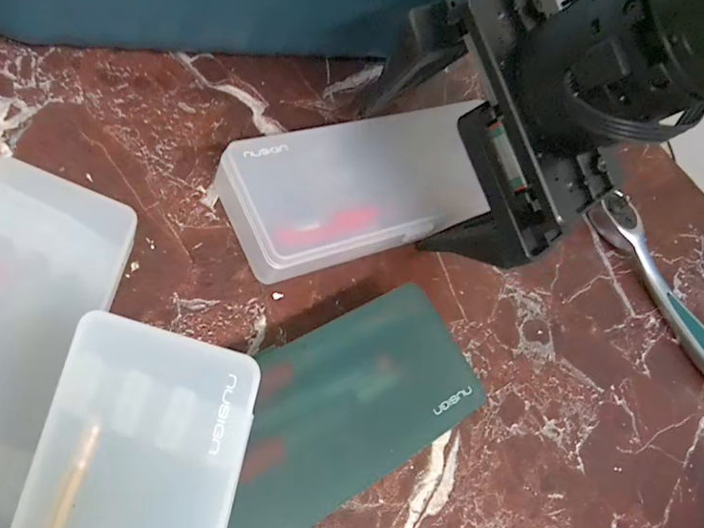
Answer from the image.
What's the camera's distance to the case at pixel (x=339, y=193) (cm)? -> 35.8 cm
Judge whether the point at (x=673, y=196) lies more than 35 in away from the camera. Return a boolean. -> False
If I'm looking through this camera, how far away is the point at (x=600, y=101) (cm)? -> 28.7 cm
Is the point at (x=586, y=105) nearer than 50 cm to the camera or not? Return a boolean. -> True
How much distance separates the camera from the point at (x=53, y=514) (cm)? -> 19.4 cm
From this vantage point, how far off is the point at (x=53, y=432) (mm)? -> 203 mm
